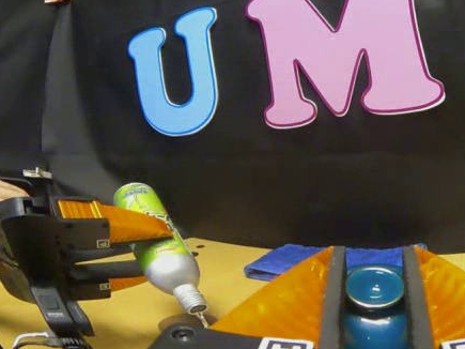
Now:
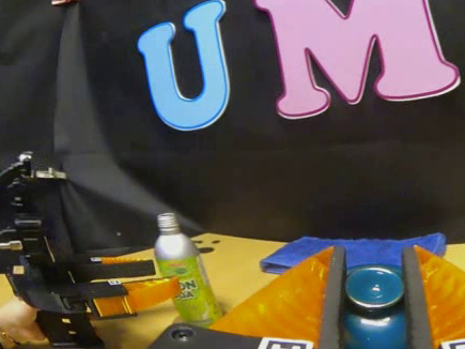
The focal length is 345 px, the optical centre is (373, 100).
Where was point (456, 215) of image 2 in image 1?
[438, 227]
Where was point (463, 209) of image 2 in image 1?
[445, 221]
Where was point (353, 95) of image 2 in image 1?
[340, 108]
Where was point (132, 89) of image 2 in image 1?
[121, 92]
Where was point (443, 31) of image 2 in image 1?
[430, 47]
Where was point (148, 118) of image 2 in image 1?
[136, 122]
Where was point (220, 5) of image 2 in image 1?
[212, 13]
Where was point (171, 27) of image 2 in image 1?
[162, 32]
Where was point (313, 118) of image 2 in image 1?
[300, 128]
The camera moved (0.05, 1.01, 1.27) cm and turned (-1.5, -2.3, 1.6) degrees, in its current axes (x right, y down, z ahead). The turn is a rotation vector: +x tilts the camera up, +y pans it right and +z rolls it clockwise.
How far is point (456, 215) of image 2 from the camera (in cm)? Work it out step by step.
Same point in image 1: (438, 227)
Lens distortion: too large to triangulate
Estimated depth ≈ 63.5 cm
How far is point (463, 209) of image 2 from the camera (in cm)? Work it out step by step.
Same point in image 1: (445, 221)
Lens distortion: too large to triangulate
Estimated depth ≈ 62.9 cm
